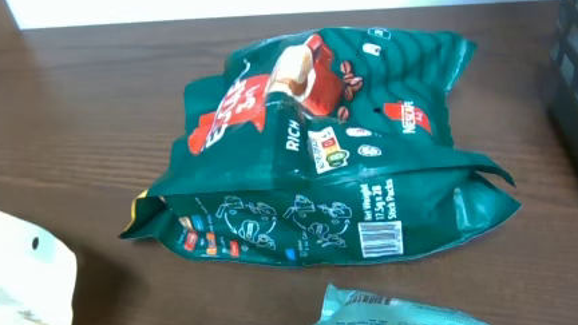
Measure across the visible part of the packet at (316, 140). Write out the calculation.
Actual size ~ 16.3 cm
Edges: (312, 31), (321, 263)
Size in pixels = sqrt((321 - 312)**2 + (263 - 31)**2) = 232 px
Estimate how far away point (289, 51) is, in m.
0.302
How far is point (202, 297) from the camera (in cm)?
27.6
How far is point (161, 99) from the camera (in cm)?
46.4
